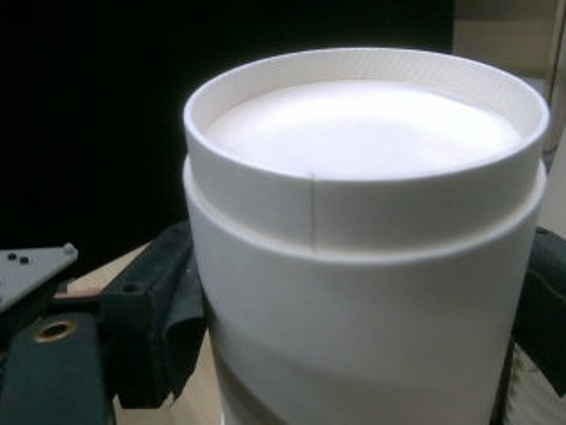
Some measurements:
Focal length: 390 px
In the real scene, the spot at pixel (554, 48) and the spot at pixel (308, 137) are separated by 180.1 centimeters, point to point.
Looking at the spot at pixel (308, 137) and the spot at pixel (554, 48), the one further back is the spot at pixel (554, 48).
The depth of the spot at pixel (43, 285) is 24.0 centimeters.
The image puts the spot at pixel (184, 77) at a depth of 79.4 centimeters.
The z-distance from the camera to the spot at pixel (202, 61) is 80.7 centimeters.
The camera sees the spot at pixel (563, 355) at a depth of 6.9 centimeters.
Looking through the camera, the spot at pixel (550, 38) is about 140.3 centimeters away.
The actual distance between the spot at pixel (550, 38) and the spot at pixel (184, 77) is close to 144.0 centimeters.
